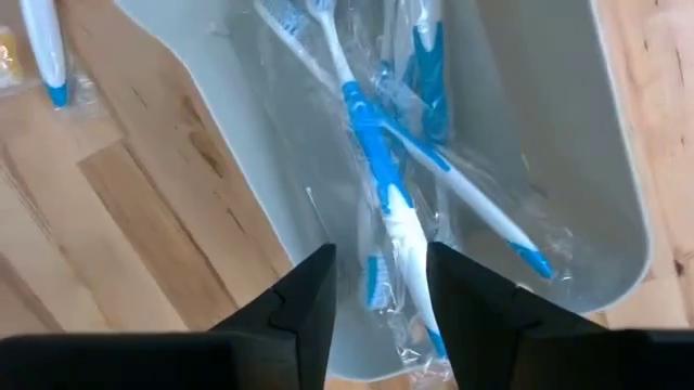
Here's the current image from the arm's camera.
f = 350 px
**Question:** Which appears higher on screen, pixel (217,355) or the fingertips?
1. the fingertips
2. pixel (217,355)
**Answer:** 1

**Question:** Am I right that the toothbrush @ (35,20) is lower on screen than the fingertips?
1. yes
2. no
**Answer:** 2

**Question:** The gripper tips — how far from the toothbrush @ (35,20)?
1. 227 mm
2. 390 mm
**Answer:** 1

